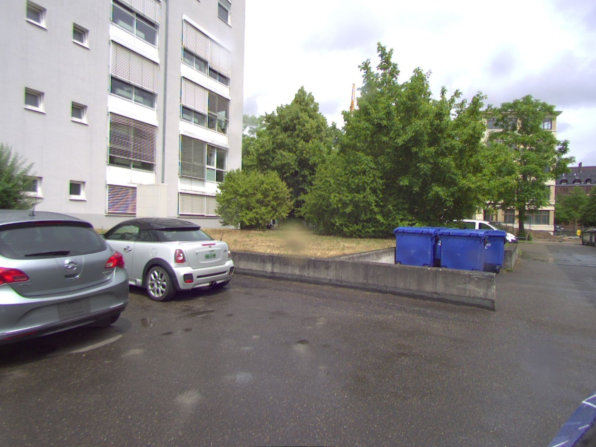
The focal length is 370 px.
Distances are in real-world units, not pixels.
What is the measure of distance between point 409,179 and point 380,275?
8865 mm

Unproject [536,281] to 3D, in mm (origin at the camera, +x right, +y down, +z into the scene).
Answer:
(6373, 1500, 9916)

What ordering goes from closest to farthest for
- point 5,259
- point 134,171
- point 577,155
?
point 5,259 → point 134,171 → point 577,155

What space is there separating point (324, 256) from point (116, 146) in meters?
13.2

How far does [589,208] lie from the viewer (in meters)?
68.8

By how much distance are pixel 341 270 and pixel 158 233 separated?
11.7 ft

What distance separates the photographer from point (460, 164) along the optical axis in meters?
16.1

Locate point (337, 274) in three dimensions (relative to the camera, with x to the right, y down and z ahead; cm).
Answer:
(79, 98, 741)

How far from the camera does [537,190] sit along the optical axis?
36221mm

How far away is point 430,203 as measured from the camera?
62.6 ft

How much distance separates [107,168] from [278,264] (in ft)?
39.2

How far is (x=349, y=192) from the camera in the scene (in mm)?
15848

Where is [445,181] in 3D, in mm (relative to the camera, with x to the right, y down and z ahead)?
(7356, -2023, 18394)

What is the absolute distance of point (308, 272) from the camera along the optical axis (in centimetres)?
778

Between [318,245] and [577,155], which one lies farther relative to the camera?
[577,155]

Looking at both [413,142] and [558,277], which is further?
[413,142]

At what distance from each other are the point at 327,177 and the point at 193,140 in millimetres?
9346

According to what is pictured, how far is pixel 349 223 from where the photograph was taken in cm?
1590

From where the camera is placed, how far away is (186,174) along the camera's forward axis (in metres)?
20.6

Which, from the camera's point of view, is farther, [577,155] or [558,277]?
[577,155]

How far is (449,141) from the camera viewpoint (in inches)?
586

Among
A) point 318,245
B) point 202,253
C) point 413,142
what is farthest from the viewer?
point 413,142

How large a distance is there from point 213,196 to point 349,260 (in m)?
15.9
